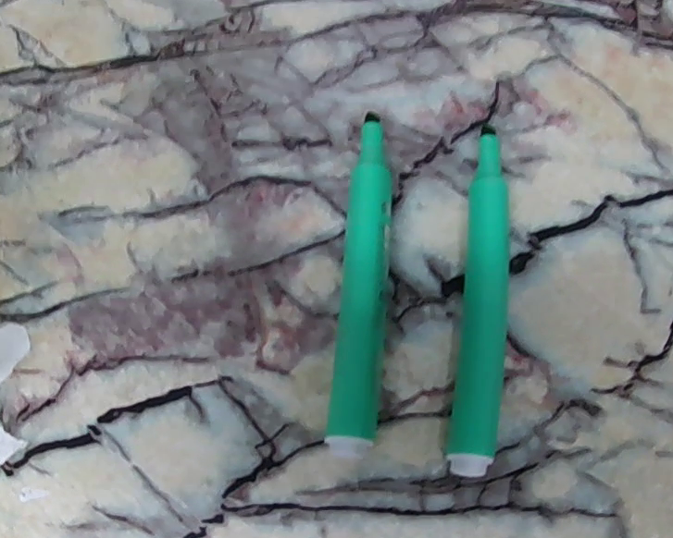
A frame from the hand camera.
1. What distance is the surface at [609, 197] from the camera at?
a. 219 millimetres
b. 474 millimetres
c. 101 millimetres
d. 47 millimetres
a.
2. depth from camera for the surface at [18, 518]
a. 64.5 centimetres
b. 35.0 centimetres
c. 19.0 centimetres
c.
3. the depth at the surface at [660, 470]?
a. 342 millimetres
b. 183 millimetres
b.
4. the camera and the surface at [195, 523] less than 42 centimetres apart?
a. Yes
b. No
a.
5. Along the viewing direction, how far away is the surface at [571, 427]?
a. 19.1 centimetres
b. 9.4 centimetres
a.
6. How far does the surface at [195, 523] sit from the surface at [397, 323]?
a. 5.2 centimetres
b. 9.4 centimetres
b.
